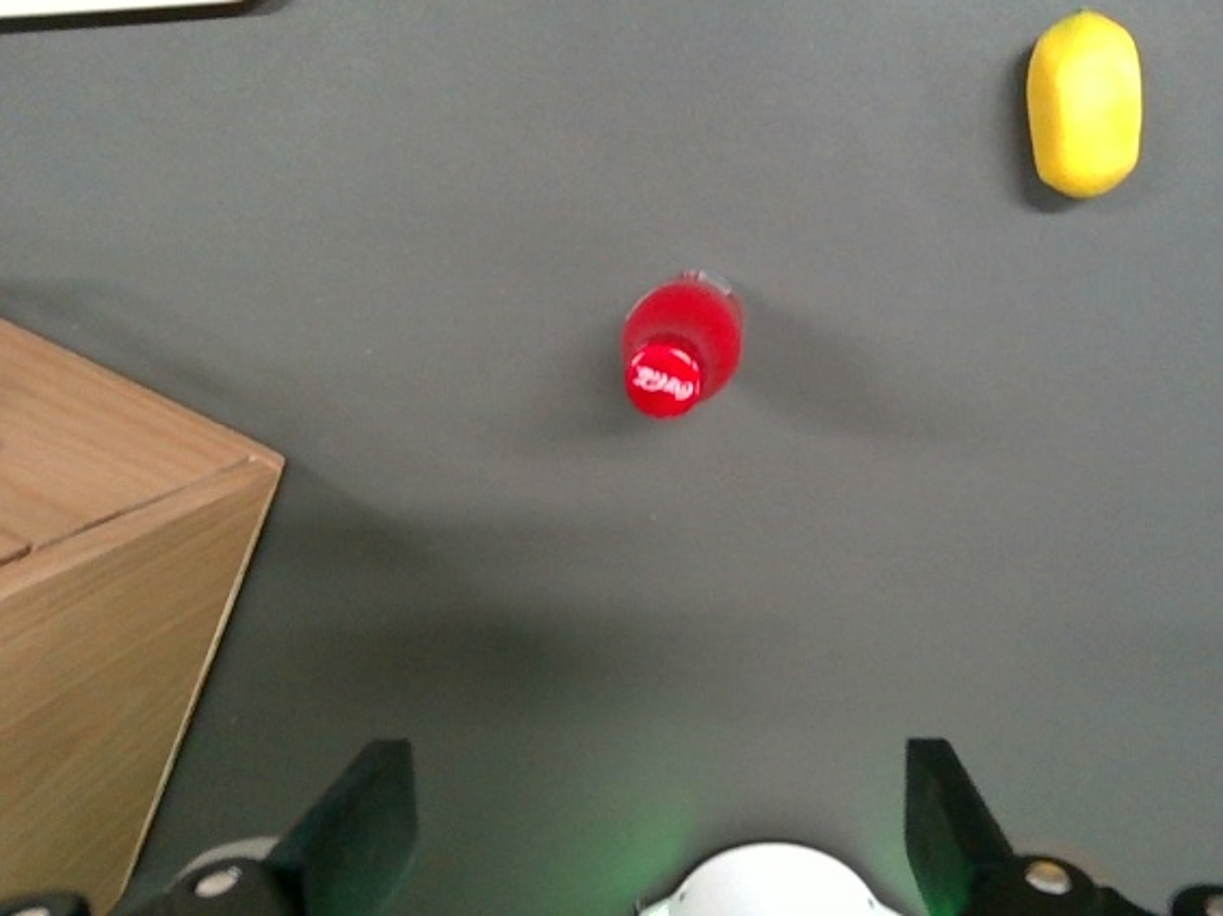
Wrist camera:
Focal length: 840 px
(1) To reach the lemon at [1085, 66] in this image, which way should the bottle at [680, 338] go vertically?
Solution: up
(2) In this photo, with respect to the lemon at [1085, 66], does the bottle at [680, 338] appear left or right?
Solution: left
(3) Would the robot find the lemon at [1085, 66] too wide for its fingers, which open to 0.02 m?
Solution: Yes
